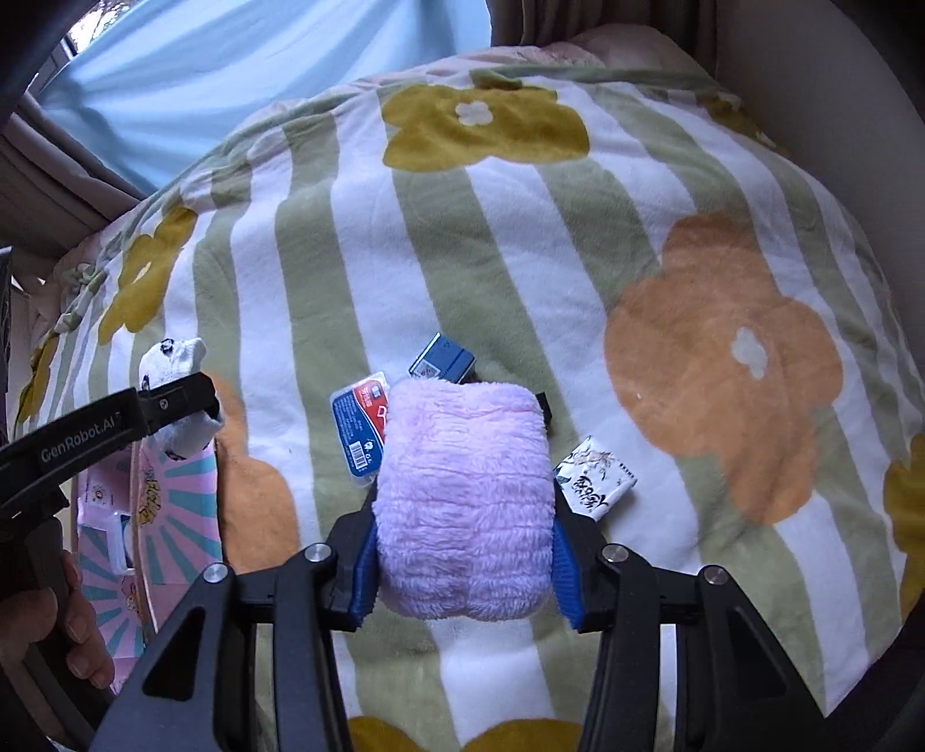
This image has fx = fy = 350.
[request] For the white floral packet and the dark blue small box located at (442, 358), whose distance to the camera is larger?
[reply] the dark blue small box
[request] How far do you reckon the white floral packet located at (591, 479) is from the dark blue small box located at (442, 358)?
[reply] around 5.2 inches
